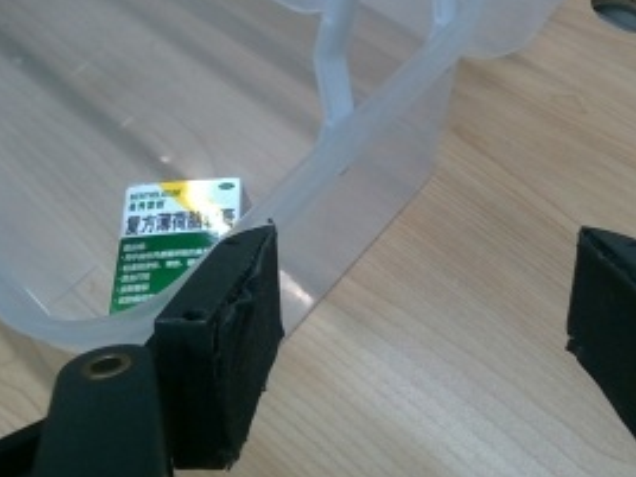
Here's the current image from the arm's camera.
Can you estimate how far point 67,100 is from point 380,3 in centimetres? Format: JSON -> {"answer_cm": 19.4}
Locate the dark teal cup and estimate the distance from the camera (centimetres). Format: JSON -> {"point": null, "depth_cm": null}
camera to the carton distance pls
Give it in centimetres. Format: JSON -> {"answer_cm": 19.8}
